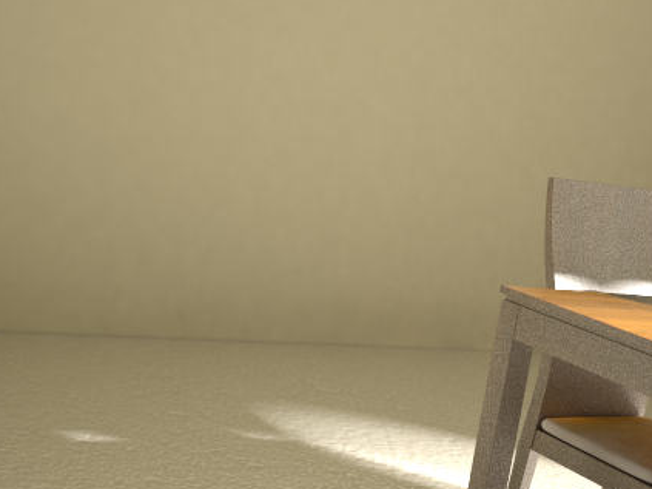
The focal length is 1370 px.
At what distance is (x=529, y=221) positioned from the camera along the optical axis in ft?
20.6

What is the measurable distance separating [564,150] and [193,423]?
2673mm

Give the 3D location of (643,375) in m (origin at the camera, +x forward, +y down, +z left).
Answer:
(2.54, 0.24, -0.59)

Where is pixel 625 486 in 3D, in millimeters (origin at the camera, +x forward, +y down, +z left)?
(2908, 514, -636)

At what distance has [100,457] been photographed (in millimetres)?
3863

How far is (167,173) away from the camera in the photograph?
5.33 m

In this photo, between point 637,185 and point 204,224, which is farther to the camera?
point 637,185

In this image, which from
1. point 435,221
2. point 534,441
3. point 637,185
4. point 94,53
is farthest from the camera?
point 637,185

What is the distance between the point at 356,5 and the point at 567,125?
50.3 inches

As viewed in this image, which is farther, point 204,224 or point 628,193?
point 204,224

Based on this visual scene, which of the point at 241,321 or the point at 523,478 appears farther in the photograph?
the point at 241,321

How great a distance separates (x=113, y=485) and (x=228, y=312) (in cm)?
198

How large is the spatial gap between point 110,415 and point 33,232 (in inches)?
43.1

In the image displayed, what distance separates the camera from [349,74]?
565 cm

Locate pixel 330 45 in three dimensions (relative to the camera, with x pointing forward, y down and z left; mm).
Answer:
(5582, -815, -19)

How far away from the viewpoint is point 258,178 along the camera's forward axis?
554cm

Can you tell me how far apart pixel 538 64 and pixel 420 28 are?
2.19ft

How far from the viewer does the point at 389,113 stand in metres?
5.78

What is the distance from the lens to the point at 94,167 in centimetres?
518

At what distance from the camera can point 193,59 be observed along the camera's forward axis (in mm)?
5290

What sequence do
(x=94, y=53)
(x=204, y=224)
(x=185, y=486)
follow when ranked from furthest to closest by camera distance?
(x=204, y=224)
(x=94, y=53)
(x=185, y=486)

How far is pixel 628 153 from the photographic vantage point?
6.50 metres

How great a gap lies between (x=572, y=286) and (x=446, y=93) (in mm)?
2836
